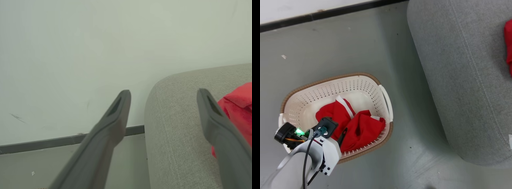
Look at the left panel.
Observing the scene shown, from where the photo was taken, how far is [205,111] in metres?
0.080

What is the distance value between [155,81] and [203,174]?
1.293ft

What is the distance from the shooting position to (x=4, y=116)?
0.655 meters

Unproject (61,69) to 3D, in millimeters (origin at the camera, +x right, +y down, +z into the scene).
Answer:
(-193, -77, 545)

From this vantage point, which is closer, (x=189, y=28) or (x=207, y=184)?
(x=207, y=184)

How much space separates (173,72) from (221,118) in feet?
1.620

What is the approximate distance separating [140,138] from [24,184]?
0.427 metres

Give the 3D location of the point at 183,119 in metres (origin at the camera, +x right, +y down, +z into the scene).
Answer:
(0.100, 0.044, 0.282)

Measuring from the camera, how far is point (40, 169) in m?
0.667

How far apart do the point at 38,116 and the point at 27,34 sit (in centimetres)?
29.7

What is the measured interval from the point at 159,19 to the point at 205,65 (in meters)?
0.223

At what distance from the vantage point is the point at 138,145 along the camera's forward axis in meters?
0.674

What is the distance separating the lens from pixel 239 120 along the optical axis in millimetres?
142

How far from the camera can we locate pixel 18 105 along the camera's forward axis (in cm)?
62.5

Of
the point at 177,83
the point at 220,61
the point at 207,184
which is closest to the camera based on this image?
the point at 207,184

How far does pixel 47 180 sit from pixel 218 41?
728 mm

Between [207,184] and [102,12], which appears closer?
[207,184]

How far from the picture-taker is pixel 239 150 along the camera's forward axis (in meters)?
0.059

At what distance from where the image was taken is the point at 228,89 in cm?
30.3

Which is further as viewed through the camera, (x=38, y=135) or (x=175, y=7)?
(x=38, y=135)

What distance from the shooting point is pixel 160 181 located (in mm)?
261

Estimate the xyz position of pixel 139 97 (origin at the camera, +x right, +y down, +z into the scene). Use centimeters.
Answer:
(5.1, 0.9, 60.8)

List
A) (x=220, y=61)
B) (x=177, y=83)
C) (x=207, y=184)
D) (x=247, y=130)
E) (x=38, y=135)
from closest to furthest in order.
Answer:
(x=247, y=130) < (x=207, y=184) < (x=177, y=83) < (x=220, y=61) < (x=38, y=135)
